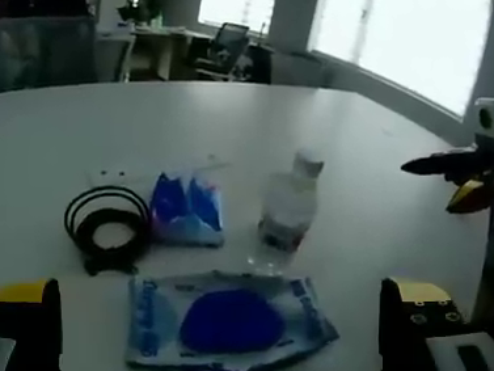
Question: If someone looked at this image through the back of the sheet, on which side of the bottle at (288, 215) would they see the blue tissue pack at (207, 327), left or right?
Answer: right

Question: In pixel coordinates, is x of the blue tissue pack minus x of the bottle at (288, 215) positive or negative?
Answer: negative

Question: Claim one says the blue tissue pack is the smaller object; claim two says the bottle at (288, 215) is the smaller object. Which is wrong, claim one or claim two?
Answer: claim one

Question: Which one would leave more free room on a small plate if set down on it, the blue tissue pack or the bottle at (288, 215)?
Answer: the bottle

